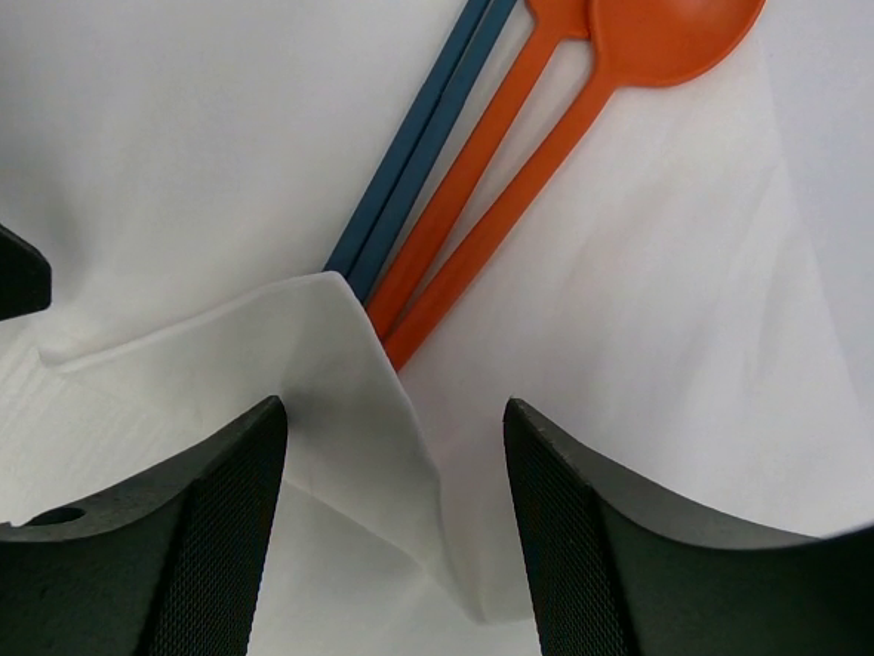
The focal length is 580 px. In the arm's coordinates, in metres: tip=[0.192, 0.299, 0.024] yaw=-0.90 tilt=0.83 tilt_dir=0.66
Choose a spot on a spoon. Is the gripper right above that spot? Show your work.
Spoon: at (658, 39)
Going straight down, the gripper lands at: (391, 412)
Error right in the picture ≈ 0.067 m
Error up in the picture ≈ 0.096 m
Picture right, in the arm's axes = (cos(yaw), sin(yaw)) = (cos(-0.90), sin(-0.90)) = (0.622, -0.783)
Picture up, in the arm's axes = (-sin(yaw), cos(yaw)) = (0.783, 0.622)
Move = error right × picture right + error up × picture up = 0.067 × (0.622, -0.783) + 0.096 × (0.783, 0.622) = (0.117, 0.007) m
New position = tip + move = (0.192, 0.299) + (0.117, 0.007) = (0.309, 0.306) m
Distance to move = √(0.117² + 0.007²) = 0.117 m
Lined up (within 0.02 m)? 0.117 ≥ 0.02, so no
